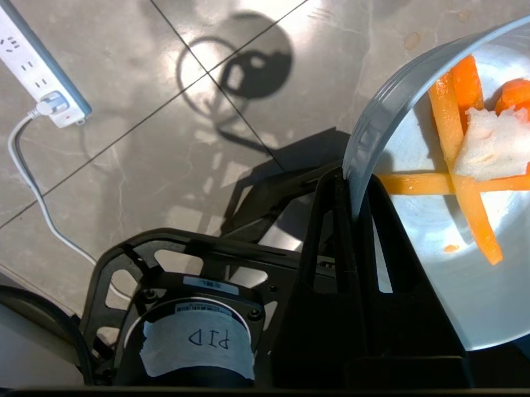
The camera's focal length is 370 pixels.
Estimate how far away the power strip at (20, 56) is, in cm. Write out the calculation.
True span ≈ 6.4 cm
Edge pixels: (8, 67), (40, 41)
Span in pixels = √((40 − 8)² + (67 − 41)²) = 41 px
Depth = focal length × true span ÷ span in pixels = 370 × 6.4 ÷ 41 = 57.8 cm
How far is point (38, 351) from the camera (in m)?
0.753
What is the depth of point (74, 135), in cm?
68.0
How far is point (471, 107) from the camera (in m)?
0.121
